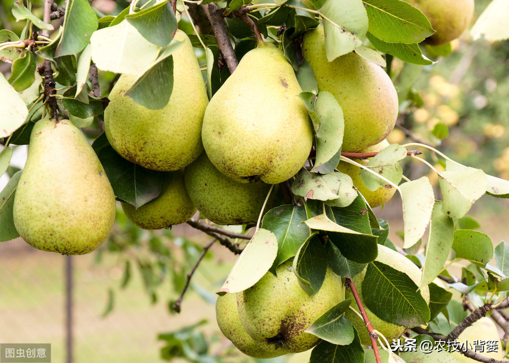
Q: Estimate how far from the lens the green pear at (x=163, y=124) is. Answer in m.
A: 0.519 metres
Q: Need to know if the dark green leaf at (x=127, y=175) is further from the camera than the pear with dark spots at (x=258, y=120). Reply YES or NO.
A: YES
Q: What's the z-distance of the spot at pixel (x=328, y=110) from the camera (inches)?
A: 20.4 inches
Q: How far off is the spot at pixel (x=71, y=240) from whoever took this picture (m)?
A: 0.514 metres
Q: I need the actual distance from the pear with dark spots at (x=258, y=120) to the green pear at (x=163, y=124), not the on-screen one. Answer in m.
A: 0.071 metres
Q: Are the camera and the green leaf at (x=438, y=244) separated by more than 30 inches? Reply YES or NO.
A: NO
